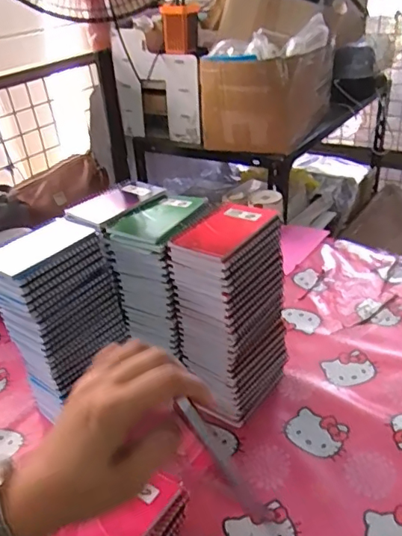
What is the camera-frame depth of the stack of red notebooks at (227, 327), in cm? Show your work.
Edge pixels: (224, 203), (236, 426)
True span parallel to the image plane ≈ 31.2 cm
Span in pixels = √((236 − 224)² + (426 − 203)²) = 223 px
Focal length ≈ 500 px
Depth = focal length × true span / span in pixels = 500 × 31.2 / 223 = 70.0 cm
